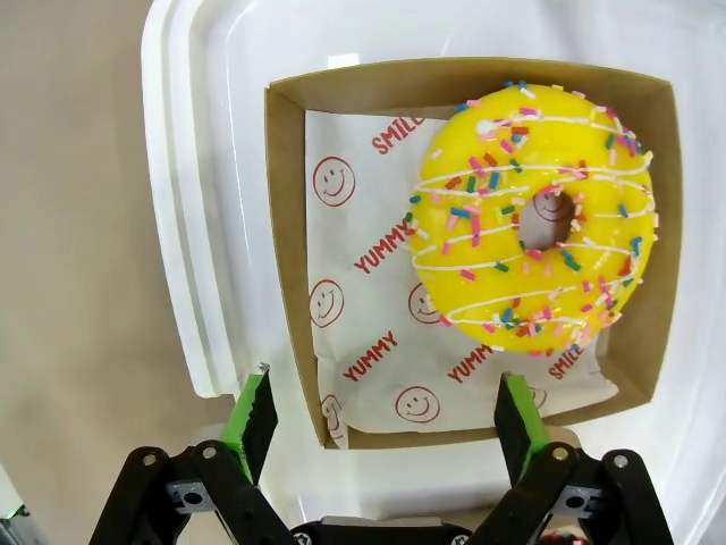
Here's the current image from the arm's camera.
pixel [195, 142] depth (from camera): 5.3 in.
depth to the brown cardboard tray at pixel [286, 226]: 5.3 in.
pixel [362, 211] vs pixel [44, 491] closest: Pixel [362, 211].
pixel [362, 359] distance from lens: 6.5 in.
pixel [491, 527]/pixel [564, 178] closer to camera: Pixel [491, 527].
lens-to-pixel [162, 89] distance: 4.9 in.
the brown cardboard tray at pixel [286, 226] → pixel [491, 527] length: 4.2 in.
